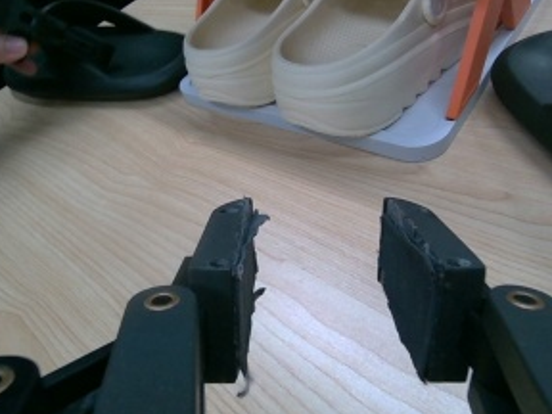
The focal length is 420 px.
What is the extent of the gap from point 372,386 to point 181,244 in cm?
14.3

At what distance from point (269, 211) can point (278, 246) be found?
0.094 feet

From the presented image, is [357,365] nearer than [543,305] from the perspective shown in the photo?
No

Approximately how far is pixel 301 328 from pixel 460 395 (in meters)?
0.075

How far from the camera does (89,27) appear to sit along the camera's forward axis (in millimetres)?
457

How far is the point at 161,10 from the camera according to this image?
538mm

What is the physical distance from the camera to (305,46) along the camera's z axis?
0.918 feet

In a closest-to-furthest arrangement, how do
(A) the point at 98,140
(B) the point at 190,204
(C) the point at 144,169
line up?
(B) the point at 190,204 < (C) the point at 144,169 < (A) the point at 98,140

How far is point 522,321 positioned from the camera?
63 millimetres

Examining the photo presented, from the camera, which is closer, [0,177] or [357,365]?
[357,365]

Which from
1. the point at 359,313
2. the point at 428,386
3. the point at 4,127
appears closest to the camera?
the point at 428,386

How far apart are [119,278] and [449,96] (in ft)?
0.787

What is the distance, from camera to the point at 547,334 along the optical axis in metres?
0.060

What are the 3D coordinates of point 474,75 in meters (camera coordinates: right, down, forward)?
(0.120, -0.080, 0.250)

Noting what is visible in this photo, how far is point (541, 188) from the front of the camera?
0.219 metres

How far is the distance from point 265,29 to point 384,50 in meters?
0.089

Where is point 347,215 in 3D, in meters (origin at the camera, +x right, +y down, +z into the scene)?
(0.042, 0.005, 0.243)

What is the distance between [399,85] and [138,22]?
1.028ft

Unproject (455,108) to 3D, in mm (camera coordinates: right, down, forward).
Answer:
(108, -60, 249)

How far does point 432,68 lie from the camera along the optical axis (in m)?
0.268

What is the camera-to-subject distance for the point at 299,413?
0.180 m

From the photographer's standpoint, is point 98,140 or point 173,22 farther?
point 173,22

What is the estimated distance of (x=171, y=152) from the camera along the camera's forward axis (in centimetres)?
33.1
